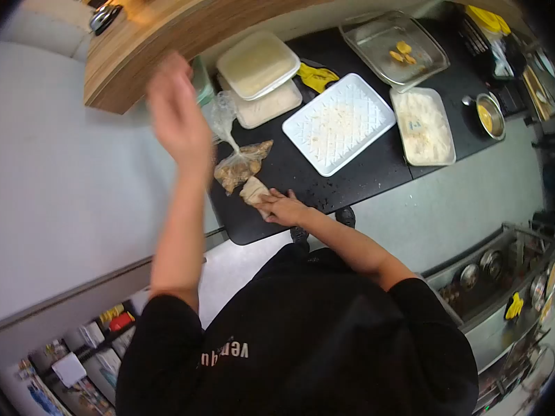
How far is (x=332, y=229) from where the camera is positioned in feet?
1.394

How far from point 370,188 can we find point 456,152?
1.114 ft

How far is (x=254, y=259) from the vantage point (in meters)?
1.457

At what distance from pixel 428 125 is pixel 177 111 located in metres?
0.677

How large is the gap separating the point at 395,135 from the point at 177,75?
1.987 feet

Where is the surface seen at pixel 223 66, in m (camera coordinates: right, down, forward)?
(-0.156, -0.430, 0.522)

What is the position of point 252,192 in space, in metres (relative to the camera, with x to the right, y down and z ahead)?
(-0.072, -0.046, 0.611)

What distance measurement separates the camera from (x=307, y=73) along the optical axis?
0.559m

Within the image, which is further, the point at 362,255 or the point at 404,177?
the point at 404,177

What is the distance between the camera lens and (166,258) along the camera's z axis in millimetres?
273

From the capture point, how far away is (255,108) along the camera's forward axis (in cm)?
59.8

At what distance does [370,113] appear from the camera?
0.564 m

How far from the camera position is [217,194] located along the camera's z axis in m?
0.653

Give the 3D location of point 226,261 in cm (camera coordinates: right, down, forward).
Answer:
(-36.8, 38.7, 148.3)

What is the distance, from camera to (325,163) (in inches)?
23.44

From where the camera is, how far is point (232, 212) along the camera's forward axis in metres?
0.647

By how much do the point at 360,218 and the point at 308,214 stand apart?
999mm

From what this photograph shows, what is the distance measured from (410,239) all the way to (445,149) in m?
0.932

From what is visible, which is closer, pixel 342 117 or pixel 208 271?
pixel 342 117

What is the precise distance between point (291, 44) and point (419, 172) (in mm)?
611

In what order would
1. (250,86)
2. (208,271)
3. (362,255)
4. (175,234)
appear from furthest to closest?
(208,271)
(250,86)
(362,255)
(175,234)

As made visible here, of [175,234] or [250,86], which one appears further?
[250,86]

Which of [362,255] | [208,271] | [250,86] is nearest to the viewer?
[362,255]
